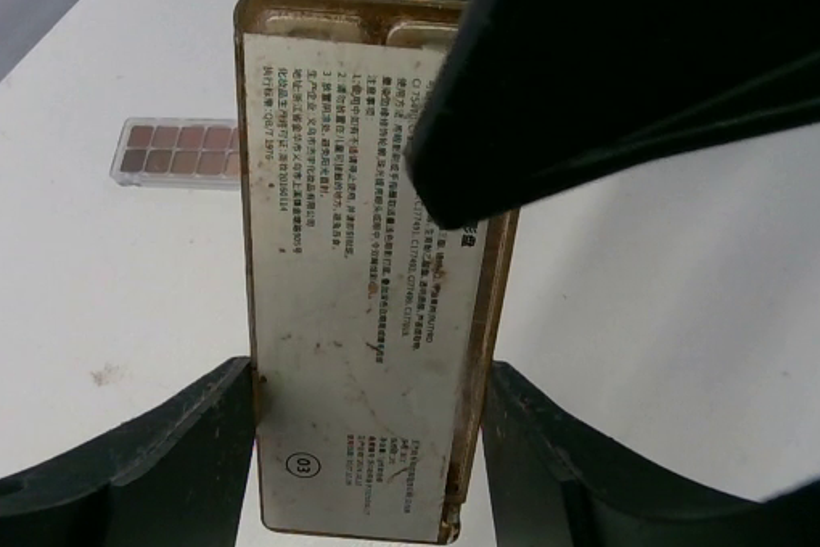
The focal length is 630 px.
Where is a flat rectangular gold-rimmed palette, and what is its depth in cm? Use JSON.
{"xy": [360, 309], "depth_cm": 12.4}
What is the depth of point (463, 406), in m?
0.137
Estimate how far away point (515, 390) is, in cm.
12.2
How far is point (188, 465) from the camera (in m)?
0.099
